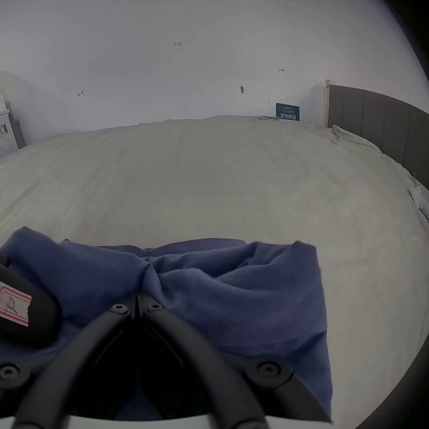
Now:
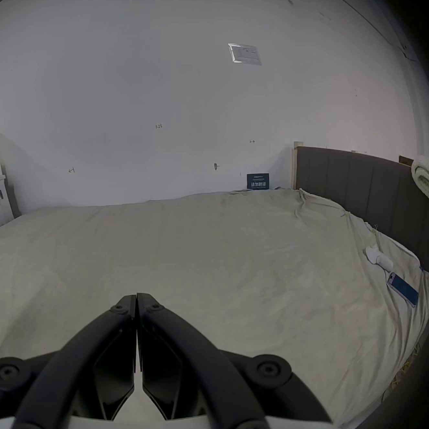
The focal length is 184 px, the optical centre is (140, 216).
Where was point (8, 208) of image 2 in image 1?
[13, 141]
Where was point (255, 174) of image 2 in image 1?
[285, 104]
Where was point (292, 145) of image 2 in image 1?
[324, 83]
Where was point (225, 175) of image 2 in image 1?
[252, 100]
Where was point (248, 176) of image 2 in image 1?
[278, 105]
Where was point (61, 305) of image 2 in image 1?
[47, 199]
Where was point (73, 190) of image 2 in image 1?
[83, 114]
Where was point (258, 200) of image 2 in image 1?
[291, 126]
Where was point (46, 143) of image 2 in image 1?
[52, 70]
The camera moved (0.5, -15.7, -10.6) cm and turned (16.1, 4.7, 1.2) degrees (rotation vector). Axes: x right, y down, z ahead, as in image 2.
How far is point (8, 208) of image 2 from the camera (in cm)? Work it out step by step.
Match in image 1: (13, 141)
Lens distortion: too large to triangulate
Estimated depth ≈ 123.8 cm
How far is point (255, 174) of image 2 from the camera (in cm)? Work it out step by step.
Match in image 1: (285, 104)
Lens distortion: too large to triangulate
Estimated depth ≈ 106.0 cm
